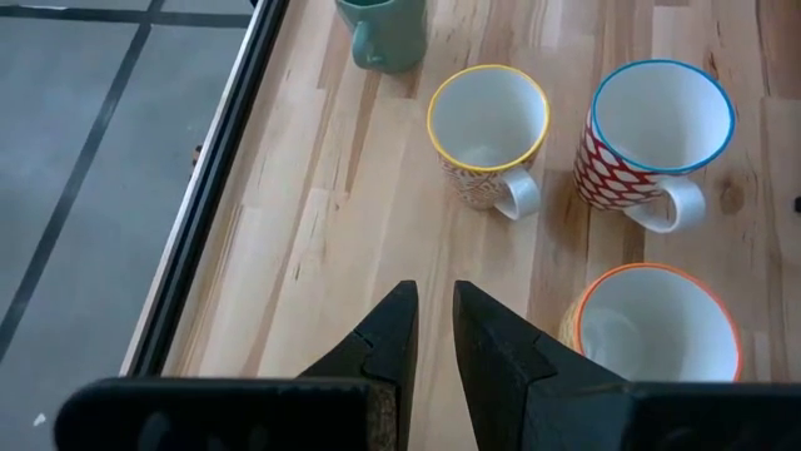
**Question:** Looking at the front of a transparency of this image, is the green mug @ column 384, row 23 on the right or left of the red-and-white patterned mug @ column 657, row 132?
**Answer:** left

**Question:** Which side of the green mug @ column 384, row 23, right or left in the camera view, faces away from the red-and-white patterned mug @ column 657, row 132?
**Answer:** left

